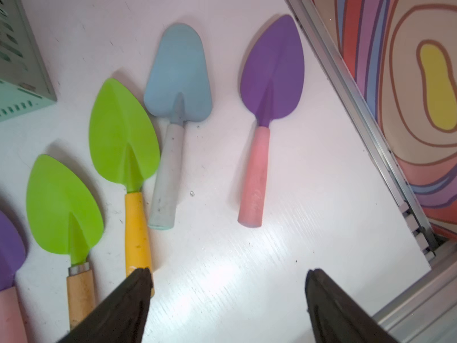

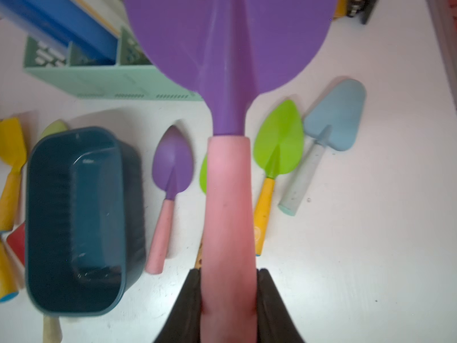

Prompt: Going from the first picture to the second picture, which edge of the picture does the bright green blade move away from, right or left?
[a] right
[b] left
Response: [b]

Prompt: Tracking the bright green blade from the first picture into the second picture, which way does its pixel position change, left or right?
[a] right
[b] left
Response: [a]

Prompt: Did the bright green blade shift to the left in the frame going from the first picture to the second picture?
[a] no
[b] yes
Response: [a]

